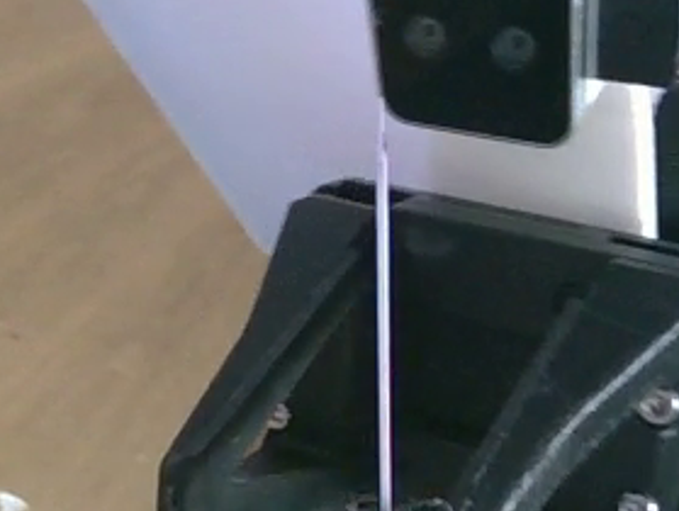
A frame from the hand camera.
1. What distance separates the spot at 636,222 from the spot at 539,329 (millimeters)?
31mm
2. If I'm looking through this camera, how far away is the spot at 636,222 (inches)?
7.6in
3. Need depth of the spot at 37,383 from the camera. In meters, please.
0.537m
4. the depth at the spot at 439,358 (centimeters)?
20.0cm
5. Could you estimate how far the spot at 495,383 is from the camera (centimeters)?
19.6cm
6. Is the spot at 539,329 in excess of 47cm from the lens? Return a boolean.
false
